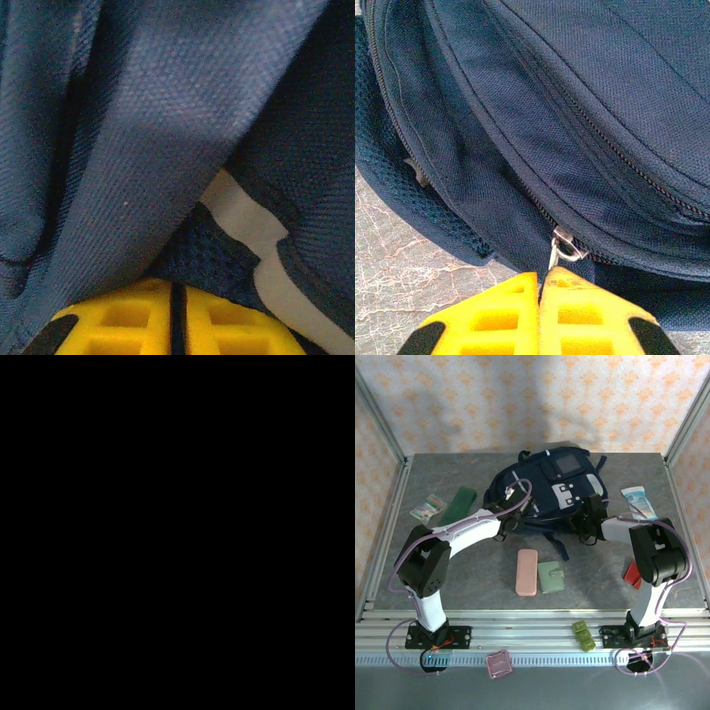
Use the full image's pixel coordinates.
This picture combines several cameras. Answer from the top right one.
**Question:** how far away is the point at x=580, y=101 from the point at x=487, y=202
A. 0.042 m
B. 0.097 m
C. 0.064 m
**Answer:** C.

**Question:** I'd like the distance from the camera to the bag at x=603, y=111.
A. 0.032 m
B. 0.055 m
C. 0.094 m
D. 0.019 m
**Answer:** C.

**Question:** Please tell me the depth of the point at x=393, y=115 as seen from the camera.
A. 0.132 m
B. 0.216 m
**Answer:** A.

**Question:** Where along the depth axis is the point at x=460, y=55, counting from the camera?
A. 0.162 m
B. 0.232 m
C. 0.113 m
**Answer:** C.

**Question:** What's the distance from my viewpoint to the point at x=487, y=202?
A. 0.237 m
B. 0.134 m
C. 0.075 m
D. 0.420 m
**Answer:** B.

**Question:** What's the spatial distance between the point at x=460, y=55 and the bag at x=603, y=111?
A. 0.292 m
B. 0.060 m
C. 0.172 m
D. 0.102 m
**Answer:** B.

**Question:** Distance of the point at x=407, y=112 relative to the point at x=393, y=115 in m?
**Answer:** 0.006 m

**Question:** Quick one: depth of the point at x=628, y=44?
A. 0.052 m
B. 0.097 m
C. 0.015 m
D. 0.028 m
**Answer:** B.

